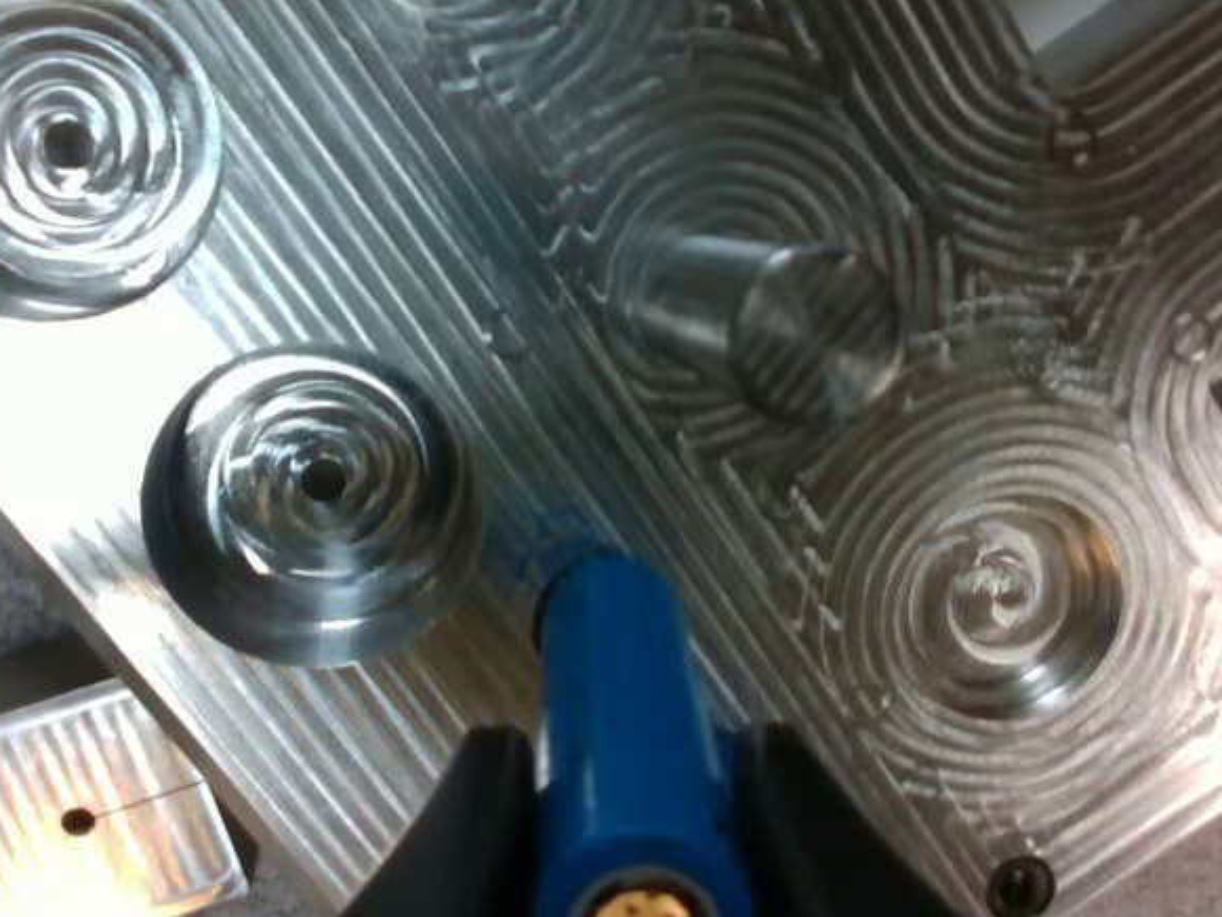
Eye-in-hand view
Can you measure the empty pocket at <312, 507> to the steel post at <793, 324>? Report lengths in cm. Format: JSON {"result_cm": 7.3}
Between the blue cylinder at <629, 756> and the empty pocket at <312, 507>, what's closest to the camera? Format: JSON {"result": "blue cylinder"}
Would you mind estimating how wide the empty pocket at <312, 507> is? Report lengths in cm. Format: JSON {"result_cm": 4.0}
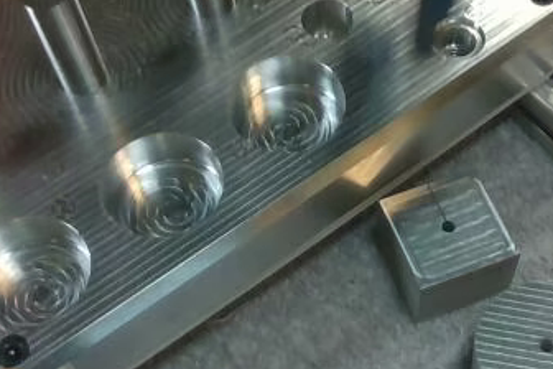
Can you measure the metal block at <445, 246> to the disc at <543, 358>? Report lengths in cm. Format: JSON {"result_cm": 5.4}
Would you mind estimating how wide the metal block at <445, 246> is? Report lengths in cm. Format: JSON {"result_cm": 4.3}
